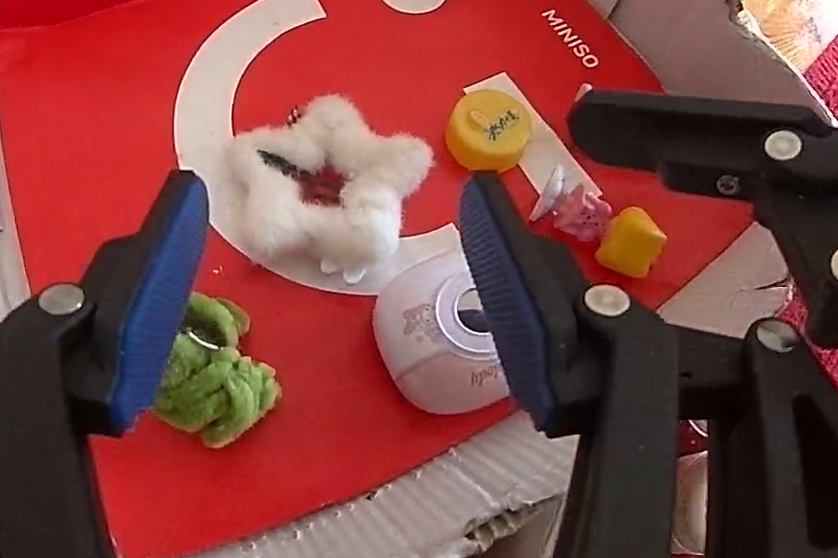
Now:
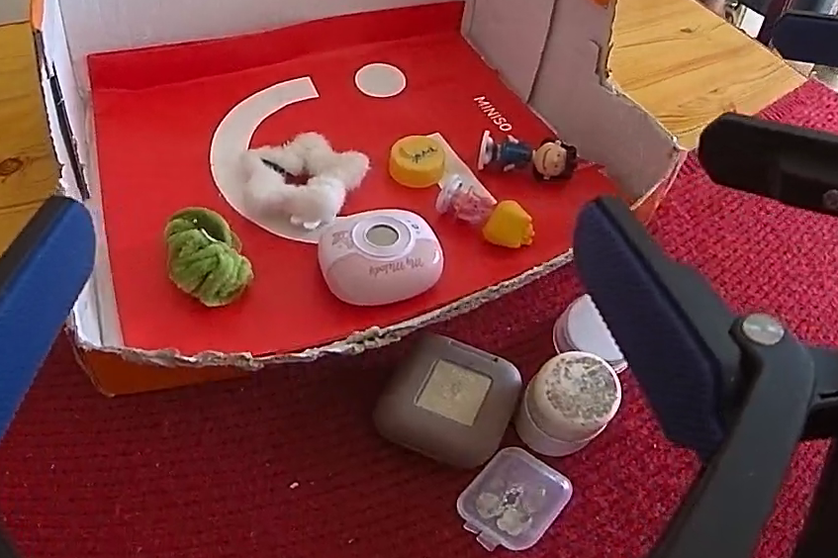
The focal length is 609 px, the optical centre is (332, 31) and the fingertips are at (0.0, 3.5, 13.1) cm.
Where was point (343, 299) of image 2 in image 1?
[421, 406]
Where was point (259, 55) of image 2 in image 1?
out of view
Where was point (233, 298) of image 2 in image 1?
[252, 426]
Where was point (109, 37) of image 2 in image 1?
out of view
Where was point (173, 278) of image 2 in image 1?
[161, 415]
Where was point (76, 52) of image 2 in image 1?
out of view
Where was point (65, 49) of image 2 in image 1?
out of view
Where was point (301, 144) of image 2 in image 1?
[318, 121]
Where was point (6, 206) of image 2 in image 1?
out of view
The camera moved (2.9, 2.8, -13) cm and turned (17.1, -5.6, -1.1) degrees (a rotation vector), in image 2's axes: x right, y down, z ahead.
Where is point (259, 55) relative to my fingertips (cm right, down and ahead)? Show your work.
Match in image 1: out of view, so can't triangulate
Depth by eye ≈ 38.1 cm
Right of the camera = (x - centre x) × depth / focal length = (259 - 332) × 38.1 / 609 = -4.6 cm
Down from the camera = (y - centre y) × depth / focal length = (55 - 31) × 38.1 / 609 = 1.5 cm
Offset = (right, down, depth) - fingertips = (-4.6, 1.5, 38.1) - (0.0, 3.5, 13.1) = (-4.6, -2.0, 25.0) cm
Between the fingers? no
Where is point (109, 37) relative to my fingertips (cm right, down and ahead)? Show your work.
Match in image 1: out of view, so can't triangulate
Depth by eye ≈ 34.1 cm
Right of the camera ≈ -13.1 cm
Down from the camera ≈ 0.3 cm
Offset = (right, down, depth) - fingertips = (-13.1, 0.3, 34.1) - (0.0, 3.5, 13.1) = (-13.1, -3.2, 21.0) cm
Between the fingers? no
